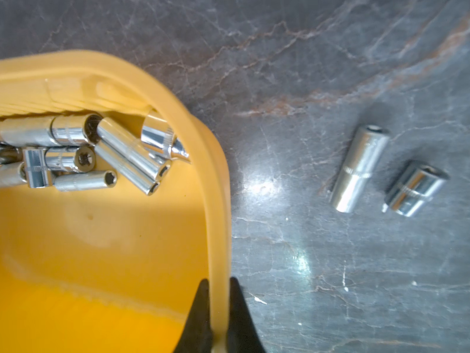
### To push the thin socket @ [371, 138] toward the slim socket @ [115, 135], which side of the thin socket @ [371, 138] does my hand go on, right or left, from the camera's view?
right

### Where should a robot be, right or left of the deep yellow-orange plastic storage box @ [77, 271], to push it away from the side edge of the picture it's nearest?
left

### If the thin socket @ [371, 138] were slid straight toward the slim socket @ [115, 135], would it move right or left across the image?
left

### Would cropping away the right half of the photo leave the part of the deep yellow-orange plastic storage box @ [77, 271] in it?
yes

